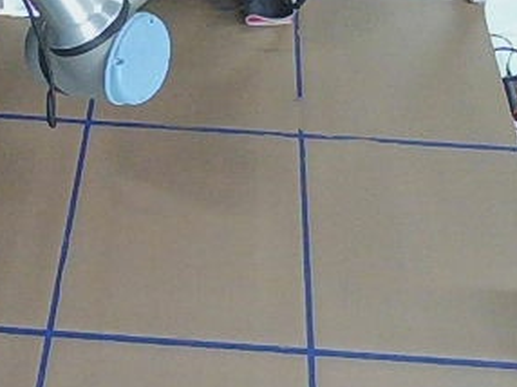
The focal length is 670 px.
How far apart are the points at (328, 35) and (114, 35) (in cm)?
71.5
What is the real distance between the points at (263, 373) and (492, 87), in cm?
73.8
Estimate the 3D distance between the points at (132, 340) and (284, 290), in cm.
25.3
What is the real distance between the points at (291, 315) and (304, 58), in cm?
54.7
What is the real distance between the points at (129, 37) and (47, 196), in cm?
45.8
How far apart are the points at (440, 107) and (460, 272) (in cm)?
34.3
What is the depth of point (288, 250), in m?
1.107
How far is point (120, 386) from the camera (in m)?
0.980
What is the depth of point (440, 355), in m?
1.006
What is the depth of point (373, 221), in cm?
114.0
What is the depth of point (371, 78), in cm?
132.1
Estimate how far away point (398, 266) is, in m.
1.089
